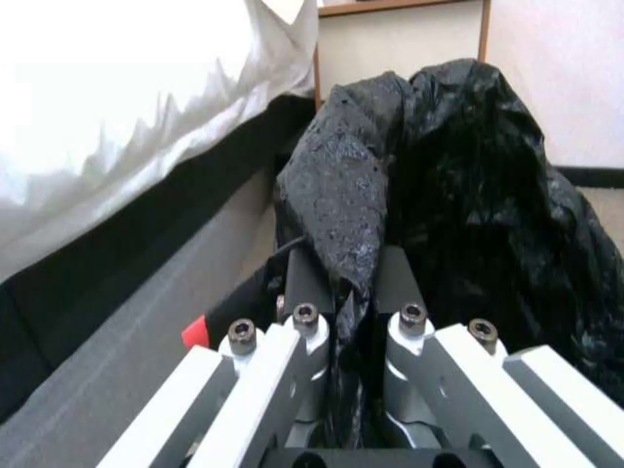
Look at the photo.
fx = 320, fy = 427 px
Report the depth value at point [591, 275]. Report lengths in inches. Answer: Roughly 7.3 in from the viewpoint.
Between point [327, 142] and point [303, 361], which is nearer the lens? Answer: Point [303, 361], by the look of it.
Give the range difference of point [145, 219] relative to point [45, 278]. Report lengths in inches. Answer: 4.8 in behind.
From the camera, how far is point [57, 259], in inches? Answer: Depth: 13.7 in.
